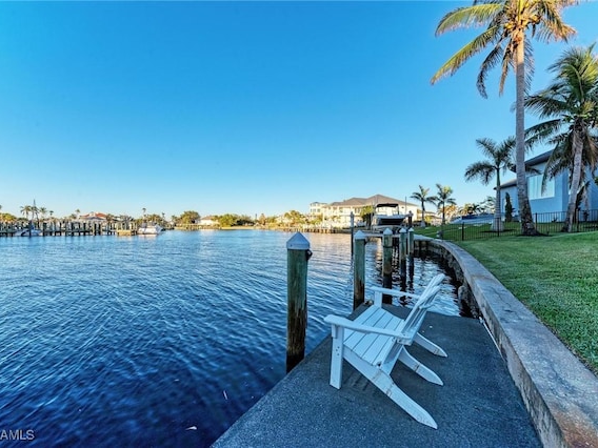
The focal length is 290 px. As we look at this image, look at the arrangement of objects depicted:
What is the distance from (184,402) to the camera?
155 inches

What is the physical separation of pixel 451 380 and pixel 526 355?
77 cm

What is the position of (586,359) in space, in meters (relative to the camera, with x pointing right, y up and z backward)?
(2.64, -1.24, -2.67)

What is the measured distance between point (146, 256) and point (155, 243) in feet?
65.8

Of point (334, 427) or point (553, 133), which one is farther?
point (553, 133)

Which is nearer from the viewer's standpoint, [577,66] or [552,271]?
[552,271]

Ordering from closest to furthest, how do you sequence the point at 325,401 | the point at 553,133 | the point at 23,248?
the point at 325,401 < the point at 553,133 < the point at 23,248

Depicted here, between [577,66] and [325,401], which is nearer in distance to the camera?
[325,401]

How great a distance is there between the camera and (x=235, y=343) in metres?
5.83

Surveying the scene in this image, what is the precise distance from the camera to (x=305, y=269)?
389cm

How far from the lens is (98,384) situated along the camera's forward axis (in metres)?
4.49

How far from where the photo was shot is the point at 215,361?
5111 mm

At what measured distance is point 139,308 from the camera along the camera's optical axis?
8.62 m

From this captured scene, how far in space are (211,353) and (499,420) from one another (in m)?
4.52

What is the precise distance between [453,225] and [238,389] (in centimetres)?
3631

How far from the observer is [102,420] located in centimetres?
366

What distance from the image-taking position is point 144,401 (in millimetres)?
3995

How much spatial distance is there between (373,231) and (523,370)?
105 ft

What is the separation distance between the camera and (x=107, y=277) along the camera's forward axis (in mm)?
14059

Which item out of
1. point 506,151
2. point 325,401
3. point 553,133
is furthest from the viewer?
point 506,151

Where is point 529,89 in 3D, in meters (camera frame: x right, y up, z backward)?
(11.65, 6.78, -14.73)

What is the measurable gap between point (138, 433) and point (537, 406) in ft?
13.2

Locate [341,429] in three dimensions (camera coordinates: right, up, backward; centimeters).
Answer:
(35, -169, -238)
